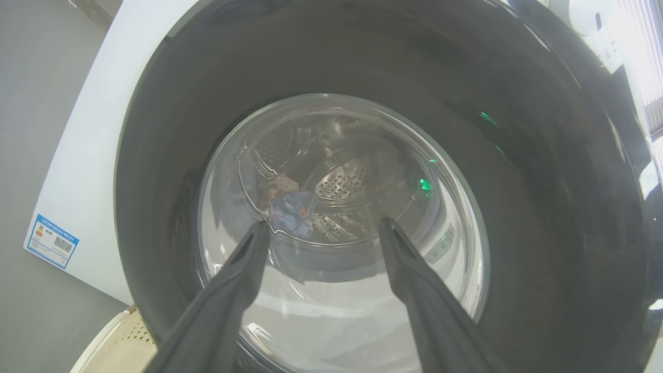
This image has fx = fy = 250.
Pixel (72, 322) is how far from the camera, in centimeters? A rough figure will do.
40 cm
